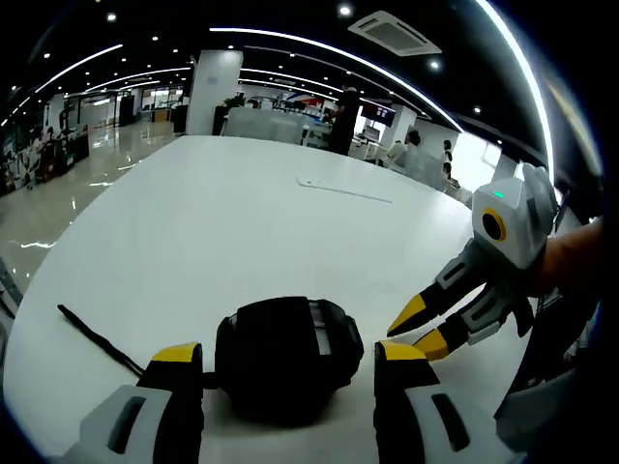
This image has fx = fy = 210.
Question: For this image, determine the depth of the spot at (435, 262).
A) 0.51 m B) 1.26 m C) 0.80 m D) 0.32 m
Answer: D

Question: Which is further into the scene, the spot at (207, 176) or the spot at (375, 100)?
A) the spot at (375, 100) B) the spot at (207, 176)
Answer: A

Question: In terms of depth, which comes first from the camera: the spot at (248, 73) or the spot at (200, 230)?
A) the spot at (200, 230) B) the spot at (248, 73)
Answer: A

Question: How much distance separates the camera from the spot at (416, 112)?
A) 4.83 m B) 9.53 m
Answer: A

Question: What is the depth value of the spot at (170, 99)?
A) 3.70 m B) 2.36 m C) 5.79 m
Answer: A

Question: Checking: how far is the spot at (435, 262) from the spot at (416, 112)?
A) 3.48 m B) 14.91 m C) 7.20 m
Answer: C

